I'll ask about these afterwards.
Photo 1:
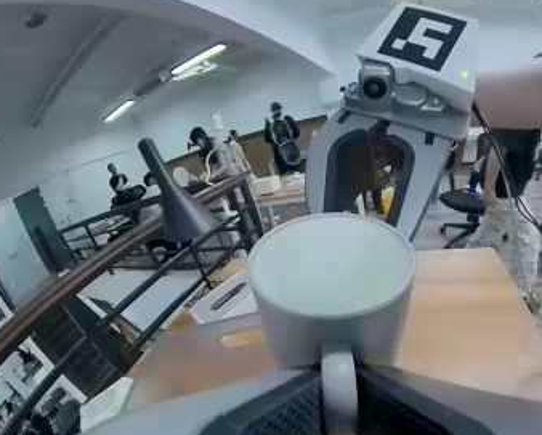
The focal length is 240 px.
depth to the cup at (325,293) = 99 millimetres
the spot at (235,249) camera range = 1639 millimetres
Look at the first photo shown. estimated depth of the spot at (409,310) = 478 millimetres
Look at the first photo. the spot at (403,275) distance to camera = 95 millimetres
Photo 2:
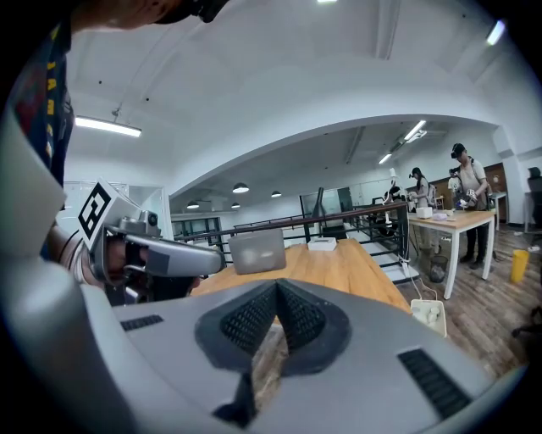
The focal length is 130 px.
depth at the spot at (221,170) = 2307 millimetres
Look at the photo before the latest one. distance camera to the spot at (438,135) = 143 millimetres
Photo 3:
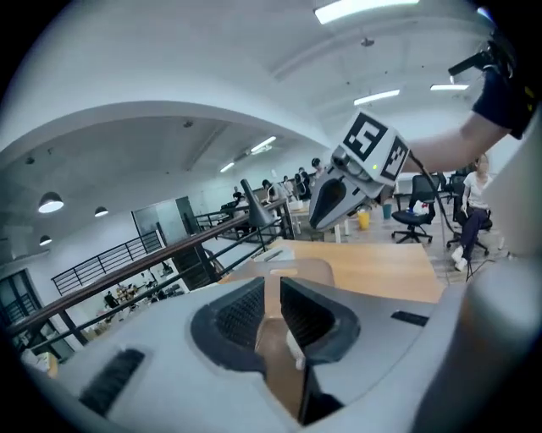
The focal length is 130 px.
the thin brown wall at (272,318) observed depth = 362 millimetres
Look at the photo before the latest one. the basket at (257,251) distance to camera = 747 millimetres
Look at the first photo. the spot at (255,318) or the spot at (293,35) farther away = The spot at (293,35)
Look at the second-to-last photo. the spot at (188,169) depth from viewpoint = 2514 millimetres
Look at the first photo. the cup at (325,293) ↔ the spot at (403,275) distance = 37 millimetres
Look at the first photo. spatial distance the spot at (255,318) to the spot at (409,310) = 395 millimetres
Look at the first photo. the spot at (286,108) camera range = 4923 millimetres
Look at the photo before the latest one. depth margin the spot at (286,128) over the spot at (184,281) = 1530 millimetres
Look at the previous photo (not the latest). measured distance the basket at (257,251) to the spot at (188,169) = 2889 millimetres
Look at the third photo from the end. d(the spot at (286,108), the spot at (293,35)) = 2243 millimetres
